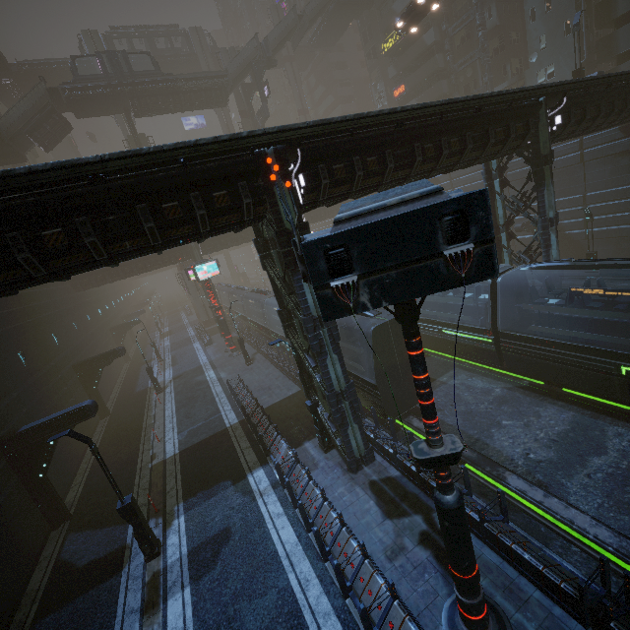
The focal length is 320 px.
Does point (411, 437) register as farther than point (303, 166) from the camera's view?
Yes

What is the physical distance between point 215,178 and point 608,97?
67.8ft

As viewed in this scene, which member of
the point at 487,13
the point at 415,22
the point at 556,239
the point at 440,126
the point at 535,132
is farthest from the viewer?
the point at 487,13

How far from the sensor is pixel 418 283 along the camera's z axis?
4578 millimetres

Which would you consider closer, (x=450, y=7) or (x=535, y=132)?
(x=535, y=132)

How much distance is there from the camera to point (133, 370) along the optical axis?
120 ft

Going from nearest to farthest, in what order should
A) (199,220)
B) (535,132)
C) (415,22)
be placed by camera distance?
(199,220) → (535,132) → (415,22)

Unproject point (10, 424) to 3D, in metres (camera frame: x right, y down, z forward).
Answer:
(-14.11, 5.08, 14.59)

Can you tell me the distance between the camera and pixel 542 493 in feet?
32.7

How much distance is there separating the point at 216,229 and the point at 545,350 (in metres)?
14.4

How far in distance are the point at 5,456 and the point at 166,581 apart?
907 cm

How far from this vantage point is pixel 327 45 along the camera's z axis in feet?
180

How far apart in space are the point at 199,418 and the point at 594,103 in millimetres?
28305

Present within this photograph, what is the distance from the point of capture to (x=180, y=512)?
13.2 meters

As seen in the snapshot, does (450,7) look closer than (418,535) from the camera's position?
No

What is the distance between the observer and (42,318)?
22469 millimetres

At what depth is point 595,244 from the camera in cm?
2552

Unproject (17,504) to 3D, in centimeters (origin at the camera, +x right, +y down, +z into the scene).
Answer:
(-1221, 777, 1291)

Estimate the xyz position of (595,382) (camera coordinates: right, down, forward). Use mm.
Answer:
(11211, 2699, 12609)

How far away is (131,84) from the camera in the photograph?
35094mm

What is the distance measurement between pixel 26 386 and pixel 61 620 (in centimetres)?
1178

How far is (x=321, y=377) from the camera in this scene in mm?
12109

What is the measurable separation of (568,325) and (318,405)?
1253cm
